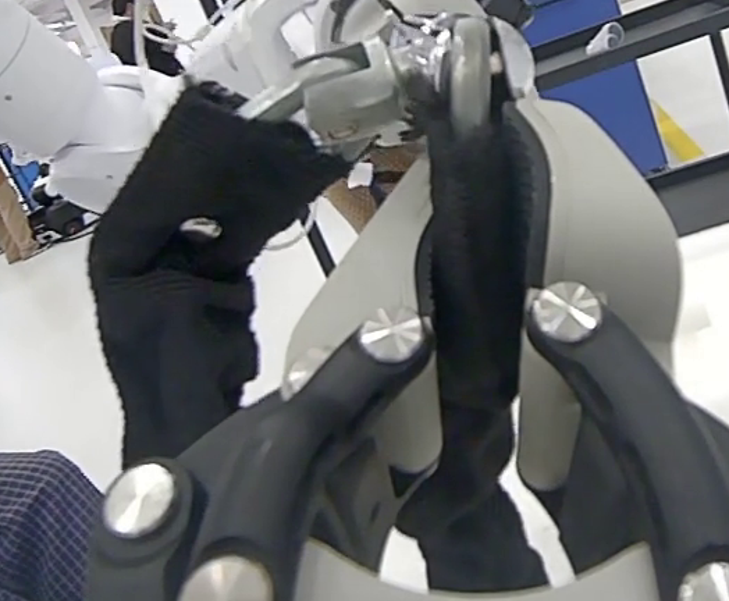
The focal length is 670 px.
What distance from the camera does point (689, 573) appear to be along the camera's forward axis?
6.3 centimetres

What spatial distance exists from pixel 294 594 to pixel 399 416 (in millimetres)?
28

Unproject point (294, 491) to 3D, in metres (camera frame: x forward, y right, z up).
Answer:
(0.077, -0.007, -0.019)

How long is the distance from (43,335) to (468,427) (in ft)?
13.222

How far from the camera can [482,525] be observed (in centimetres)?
13.9

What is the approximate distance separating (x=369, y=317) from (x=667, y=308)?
41 mm

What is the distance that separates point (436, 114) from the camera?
105 mm

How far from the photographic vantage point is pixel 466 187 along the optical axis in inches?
4.03

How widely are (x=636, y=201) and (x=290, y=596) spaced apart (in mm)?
59

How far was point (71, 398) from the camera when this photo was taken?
2909mm

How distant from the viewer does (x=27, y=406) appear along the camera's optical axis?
119.34 inches

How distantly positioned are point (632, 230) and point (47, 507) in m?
1.072

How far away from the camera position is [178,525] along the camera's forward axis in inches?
3.06

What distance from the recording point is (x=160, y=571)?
7.5cm

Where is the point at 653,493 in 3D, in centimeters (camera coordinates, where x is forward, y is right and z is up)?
(6.9, 2.9, -2.0)

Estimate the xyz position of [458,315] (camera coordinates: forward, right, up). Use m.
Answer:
(0.113, 0.014, -0.002)

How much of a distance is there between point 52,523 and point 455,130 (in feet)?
3.445

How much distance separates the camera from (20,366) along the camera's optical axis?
352.6 cm
